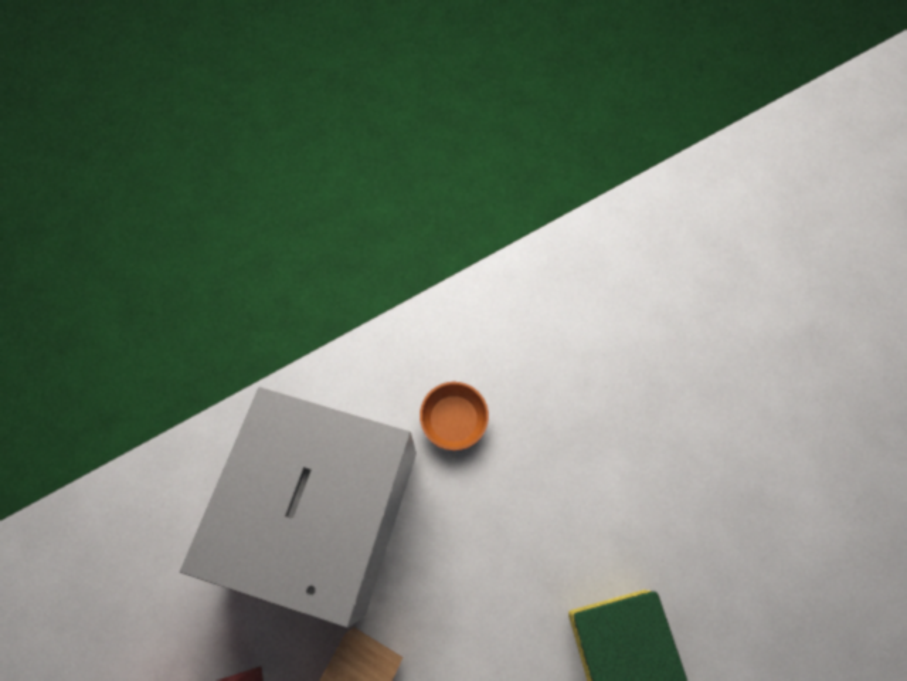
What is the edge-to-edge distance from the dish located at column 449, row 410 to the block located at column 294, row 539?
1.2 cm
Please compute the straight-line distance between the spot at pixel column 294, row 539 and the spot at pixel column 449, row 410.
15.2 cm
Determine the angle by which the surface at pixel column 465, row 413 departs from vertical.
90 degrees
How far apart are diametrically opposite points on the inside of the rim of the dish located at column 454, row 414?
4.7 cm
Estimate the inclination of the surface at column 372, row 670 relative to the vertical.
90 degrees
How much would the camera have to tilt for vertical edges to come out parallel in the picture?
69 degrees
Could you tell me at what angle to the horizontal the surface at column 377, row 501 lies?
1 degree
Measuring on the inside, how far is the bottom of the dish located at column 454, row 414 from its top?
1.3 cm
